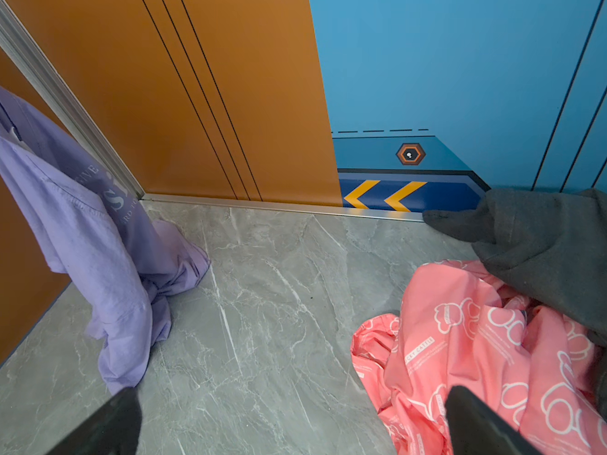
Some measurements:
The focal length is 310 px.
[INFO] camera-to-dark grey cloth at (601, 263) distance: 12.1 in.
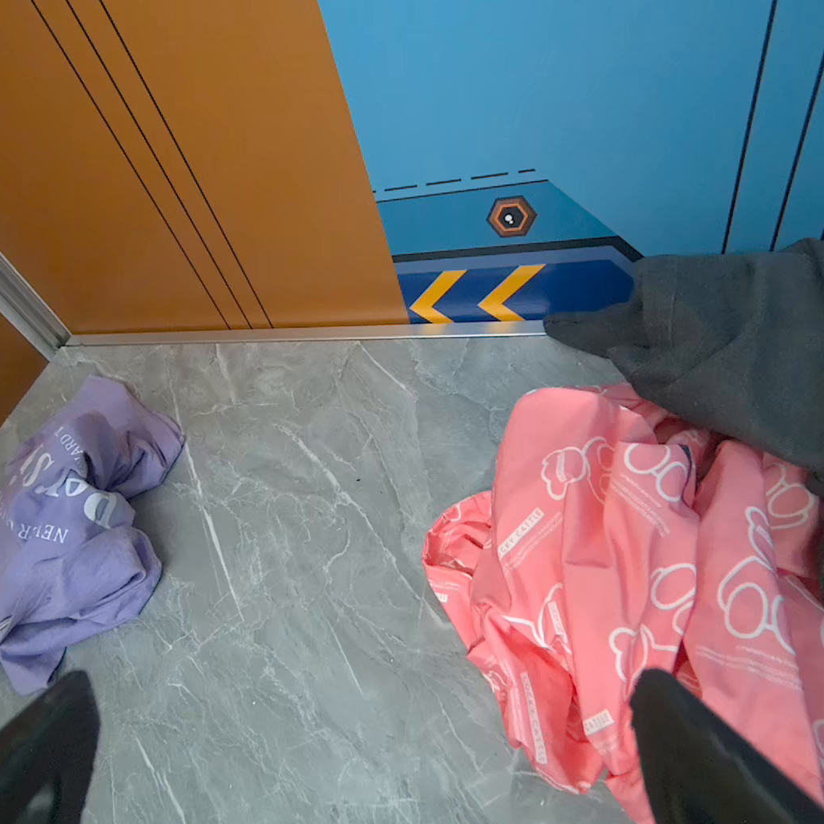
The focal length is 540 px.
[INFO] camera-to-coral-pink cloth at (652, 557) distance: 10.3 in.
